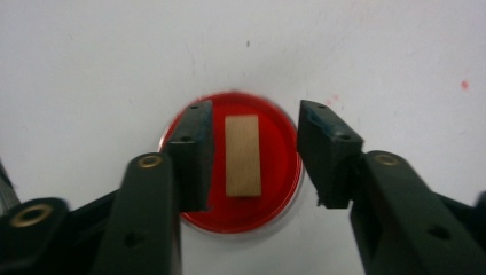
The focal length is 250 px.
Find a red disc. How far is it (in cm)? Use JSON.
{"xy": [236, 214], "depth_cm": 12.5}
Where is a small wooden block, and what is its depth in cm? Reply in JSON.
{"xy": [243, 180], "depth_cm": 12.1}
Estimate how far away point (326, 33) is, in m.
0.16
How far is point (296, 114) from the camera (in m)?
0.15
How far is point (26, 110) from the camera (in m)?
0.16
